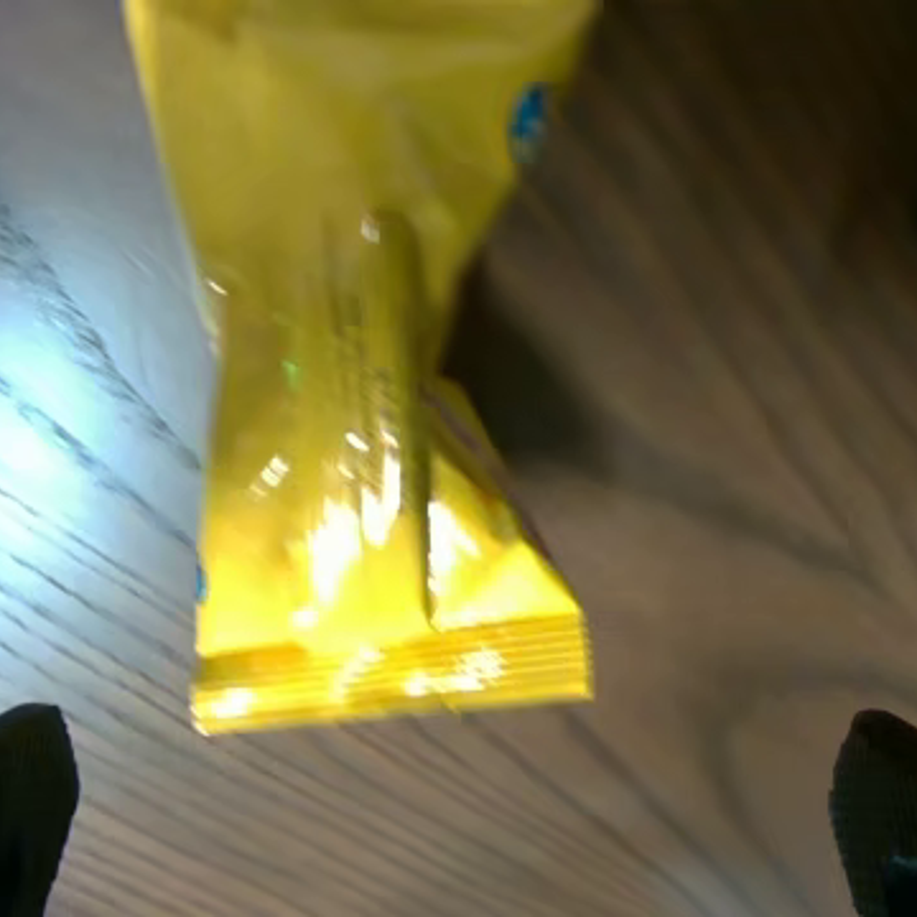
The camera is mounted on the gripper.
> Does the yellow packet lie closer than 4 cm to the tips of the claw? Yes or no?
No.
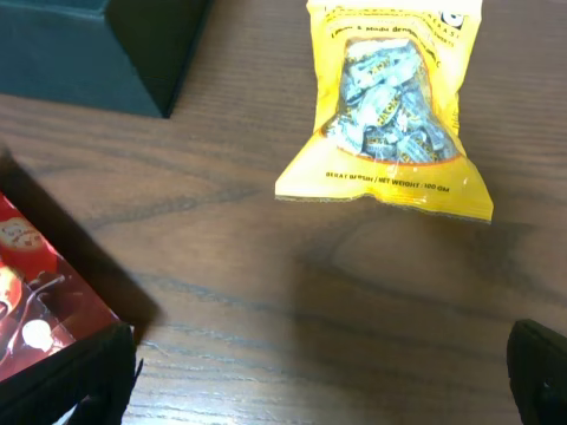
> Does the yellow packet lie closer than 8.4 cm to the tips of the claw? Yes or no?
No.
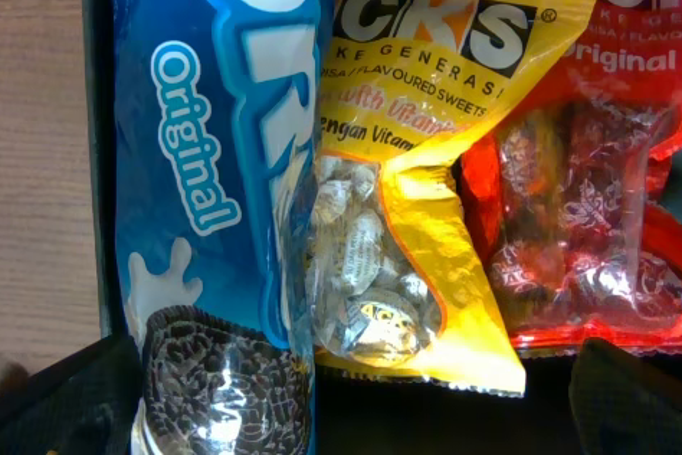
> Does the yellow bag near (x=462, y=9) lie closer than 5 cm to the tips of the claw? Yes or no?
No.
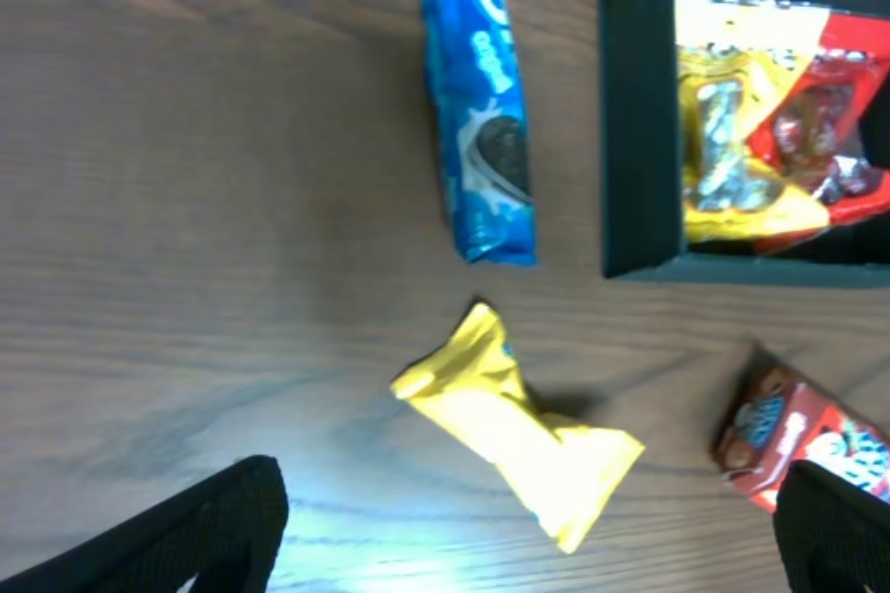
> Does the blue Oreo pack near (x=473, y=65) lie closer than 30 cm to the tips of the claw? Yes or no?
Yes.
